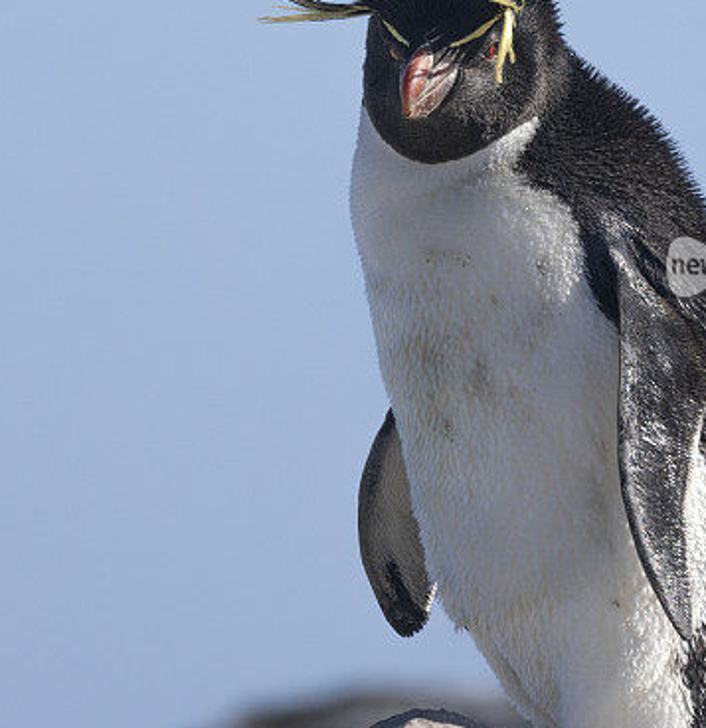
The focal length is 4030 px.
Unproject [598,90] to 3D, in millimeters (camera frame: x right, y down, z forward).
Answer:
(574, -641, 9421)

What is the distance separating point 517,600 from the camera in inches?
345

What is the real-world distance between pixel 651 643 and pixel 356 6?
5.84ft

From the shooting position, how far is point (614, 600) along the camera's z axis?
28.2 feet

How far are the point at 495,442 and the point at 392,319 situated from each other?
1.71 ft

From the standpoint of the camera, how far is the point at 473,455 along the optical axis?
28.8 ft

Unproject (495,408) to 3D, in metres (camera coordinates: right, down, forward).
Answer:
(0.31, 0.10, 8.69)

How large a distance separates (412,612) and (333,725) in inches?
521

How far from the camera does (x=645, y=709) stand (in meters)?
8.60

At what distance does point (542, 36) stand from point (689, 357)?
0.98m

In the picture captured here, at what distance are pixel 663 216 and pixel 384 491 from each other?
151cm

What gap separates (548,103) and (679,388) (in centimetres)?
101

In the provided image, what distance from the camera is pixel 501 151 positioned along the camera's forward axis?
29.4 feet

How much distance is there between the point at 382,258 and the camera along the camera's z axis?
9.11m

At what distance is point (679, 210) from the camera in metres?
9.19

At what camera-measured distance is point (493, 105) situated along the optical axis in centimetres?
887

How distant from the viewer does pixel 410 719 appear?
7437 mm

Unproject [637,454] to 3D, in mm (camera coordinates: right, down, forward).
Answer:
(579, 183, 8206)
